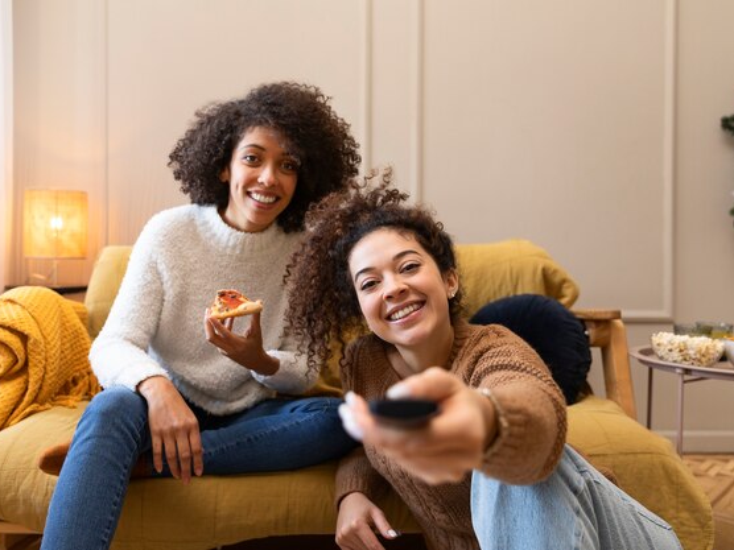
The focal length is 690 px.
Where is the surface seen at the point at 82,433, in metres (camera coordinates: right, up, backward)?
(-0.50, -0.28, -1.20)

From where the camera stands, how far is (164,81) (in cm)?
268

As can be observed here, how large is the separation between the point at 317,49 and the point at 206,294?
153 cm

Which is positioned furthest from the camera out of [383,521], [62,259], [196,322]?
[62,259]

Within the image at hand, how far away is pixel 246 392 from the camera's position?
5.05 ft

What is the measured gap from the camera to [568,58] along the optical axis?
2782 millimetres

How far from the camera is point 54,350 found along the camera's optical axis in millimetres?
1673

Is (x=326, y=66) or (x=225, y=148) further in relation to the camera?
(x=326, y=66)

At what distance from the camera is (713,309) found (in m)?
2.86

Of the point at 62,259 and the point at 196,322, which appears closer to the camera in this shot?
the point at 196,322

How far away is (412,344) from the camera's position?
1.15 metres

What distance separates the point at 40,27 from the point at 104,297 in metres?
1.27

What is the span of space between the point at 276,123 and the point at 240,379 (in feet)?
1.87

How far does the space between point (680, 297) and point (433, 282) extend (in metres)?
2.08

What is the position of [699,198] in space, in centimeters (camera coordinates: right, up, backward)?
(135, 31, -284)

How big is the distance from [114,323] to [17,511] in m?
0.42

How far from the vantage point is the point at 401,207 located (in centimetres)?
130

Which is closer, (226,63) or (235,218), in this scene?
(235,218)

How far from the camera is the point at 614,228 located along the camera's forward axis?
9.22ft

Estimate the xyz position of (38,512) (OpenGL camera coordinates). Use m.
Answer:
(-0.65, -0.47, -1.37)

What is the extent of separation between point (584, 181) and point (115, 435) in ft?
7.12

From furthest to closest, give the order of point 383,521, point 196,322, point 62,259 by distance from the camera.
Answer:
1. point 62,259
2. point 196,322
3. point 383,521

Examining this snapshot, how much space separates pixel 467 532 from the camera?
1171 millimetres
